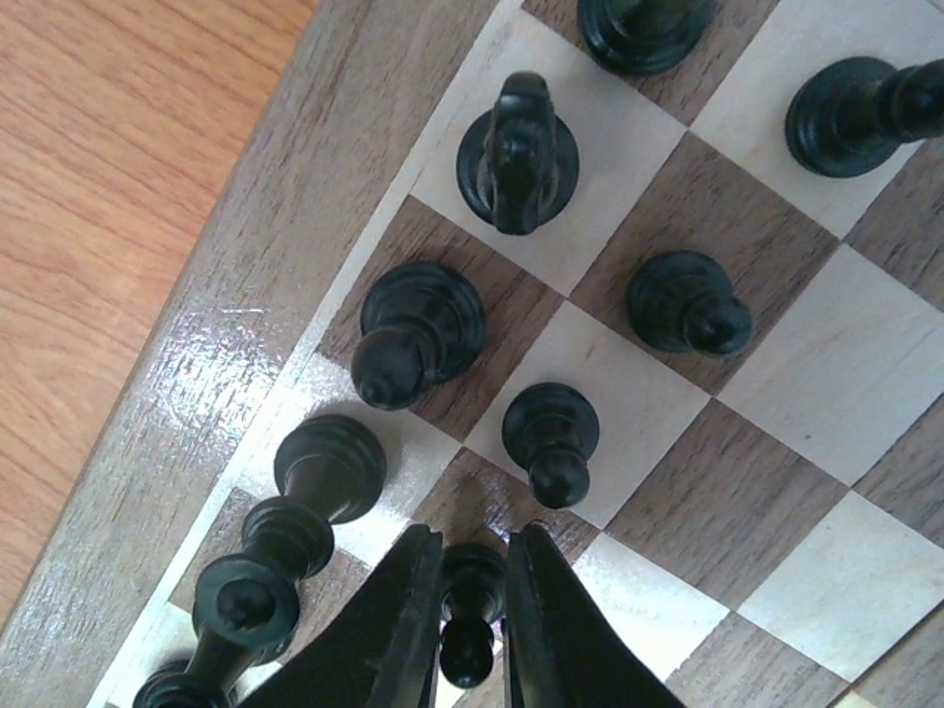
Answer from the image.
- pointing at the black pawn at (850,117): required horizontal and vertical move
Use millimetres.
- 47 mm right, then 67 mm up
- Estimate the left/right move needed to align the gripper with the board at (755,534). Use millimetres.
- 49 mm right
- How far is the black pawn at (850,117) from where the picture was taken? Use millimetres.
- 74 mm
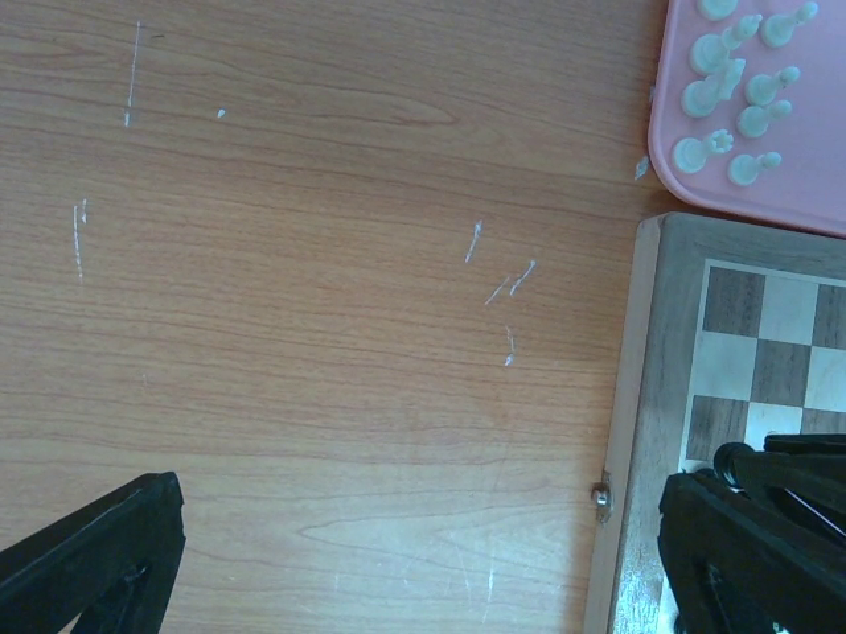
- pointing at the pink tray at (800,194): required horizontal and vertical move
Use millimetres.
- 201 mm right, then 17 mm up
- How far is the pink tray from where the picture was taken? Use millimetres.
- 272 mm
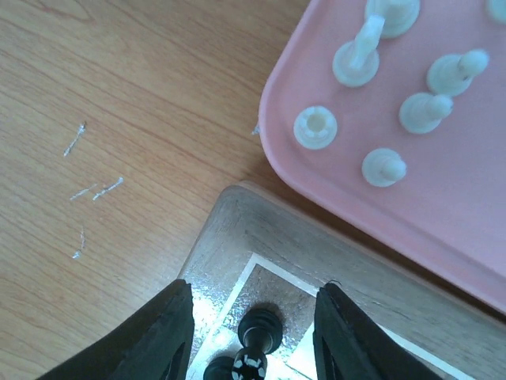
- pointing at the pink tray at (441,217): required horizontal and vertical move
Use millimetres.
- 76 mm right, then 6 mm up
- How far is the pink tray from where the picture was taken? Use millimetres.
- 127 mm
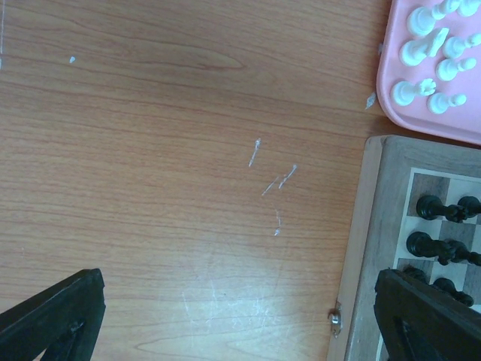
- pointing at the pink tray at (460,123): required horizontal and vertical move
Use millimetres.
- 174 mm right, then 17 mm up
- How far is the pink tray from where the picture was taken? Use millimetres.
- 229 mm
